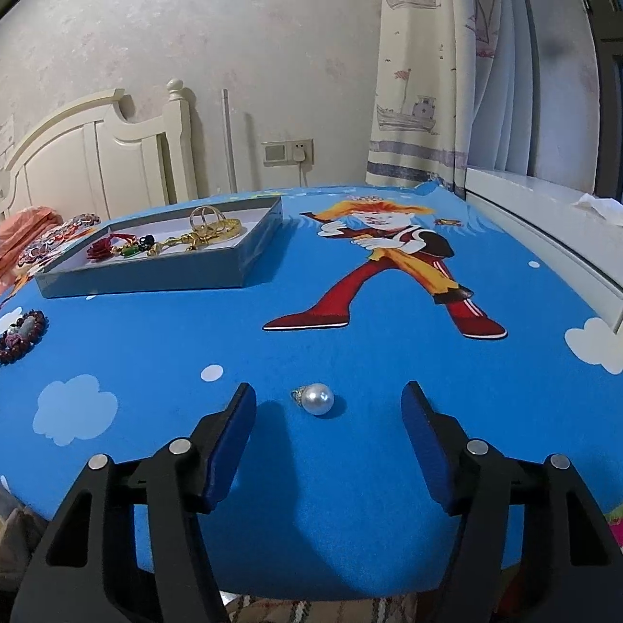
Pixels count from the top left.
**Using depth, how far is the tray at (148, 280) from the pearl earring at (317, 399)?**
0.19 m

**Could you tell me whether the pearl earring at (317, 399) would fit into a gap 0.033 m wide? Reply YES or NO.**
YES

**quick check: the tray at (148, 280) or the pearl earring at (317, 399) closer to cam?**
The pearl earring

